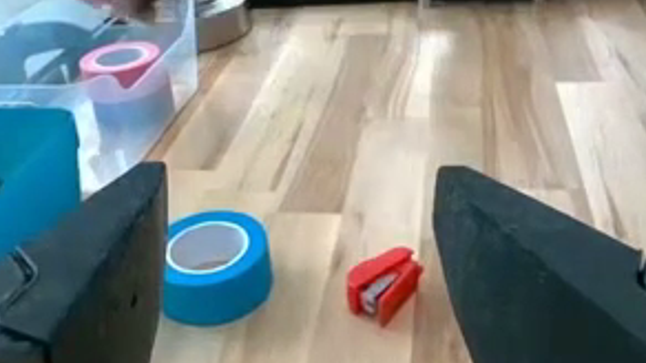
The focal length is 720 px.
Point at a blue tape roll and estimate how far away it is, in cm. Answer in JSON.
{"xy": [217, 242], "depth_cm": 38.0}
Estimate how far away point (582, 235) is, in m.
0.08
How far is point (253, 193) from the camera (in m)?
0.46
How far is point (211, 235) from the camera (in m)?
0.38
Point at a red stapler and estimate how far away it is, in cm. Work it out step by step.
Position in the image: (383, 277)
Edge pixels: (356, 312), (410, 248)
Size in the image = sqrt((410 - 356)^2 + (312 - 248)^2) = 84 px
True size ≈ 4.2 cm
Distance from the camera = focal length * true size / size in the image = 720 * 4.2 / 84 = 36.0 cm
